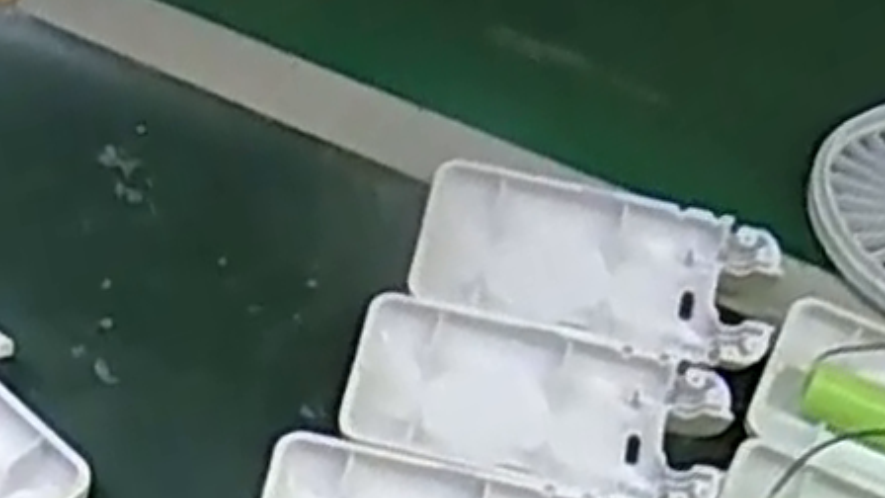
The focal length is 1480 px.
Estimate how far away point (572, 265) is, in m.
0.398
